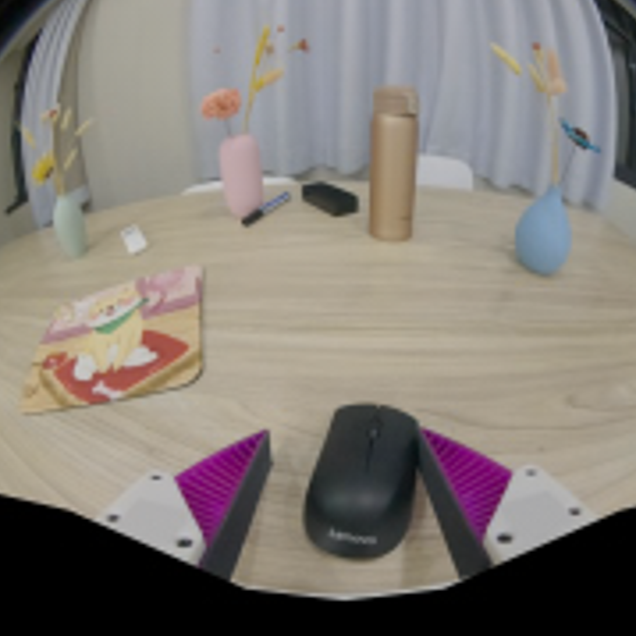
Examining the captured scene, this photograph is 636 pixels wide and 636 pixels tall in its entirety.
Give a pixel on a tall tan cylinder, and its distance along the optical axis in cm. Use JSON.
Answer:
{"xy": [396, 168], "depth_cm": 35.3}

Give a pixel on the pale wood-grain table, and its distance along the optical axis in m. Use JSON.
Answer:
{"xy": [374, 314], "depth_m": 0.301}

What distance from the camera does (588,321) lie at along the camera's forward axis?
10.71 inches

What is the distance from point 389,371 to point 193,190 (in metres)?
0.722

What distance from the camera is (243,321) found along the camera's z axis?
0.990ft

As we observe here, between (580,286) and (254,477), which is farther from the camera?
(580,286)

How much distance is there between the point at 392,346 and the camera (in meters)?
0.266

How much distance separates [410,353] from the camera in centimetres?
25.9

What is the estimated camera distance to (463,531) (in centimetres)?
7.3

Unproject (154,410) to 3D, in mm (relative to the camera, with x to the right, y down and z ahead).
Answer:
(-135, 75, 221)

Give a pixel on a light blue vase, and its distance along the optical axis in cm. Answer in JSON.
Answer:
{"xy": [545, 236], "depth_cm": 30.4}

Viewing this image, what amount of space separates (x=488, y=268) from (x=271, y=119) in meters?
0.900

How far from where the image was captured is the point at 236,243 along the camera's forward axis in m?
0.441

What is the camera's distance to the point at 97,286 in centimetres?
38.3

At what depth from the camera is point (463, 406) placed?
211 mm

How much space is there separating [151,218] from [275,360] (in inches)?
20.95

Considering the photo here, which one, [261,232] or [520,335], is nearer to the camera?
[520,335]

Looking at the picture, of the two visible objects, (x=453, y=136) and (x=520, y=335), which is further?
(x=453, y=136)

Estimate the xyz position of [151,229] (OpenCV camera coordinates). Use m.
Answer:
(-0.333, -0.173, 0.532)

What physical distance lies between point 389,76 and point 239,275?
2.807ft

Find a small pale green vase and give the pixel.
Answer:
[69,225]
